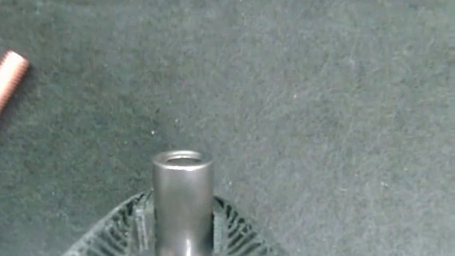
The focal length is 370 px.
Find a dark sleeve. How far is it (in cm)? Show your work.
Position in the image: (183, 189)
Edge pixels: (154, 213), (212, 212)
Size in the image = √((212 − 154)² + (213 − 212)²) = 58 px
True size ≈ 1.8 cm
Distance = focal length × true size / size in the image = 370 × 1.8 / 58 = 11.5 cm
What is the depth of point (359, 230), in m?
0.151
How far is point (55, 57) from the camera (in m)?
0.162
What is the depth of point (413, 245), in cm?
14.9
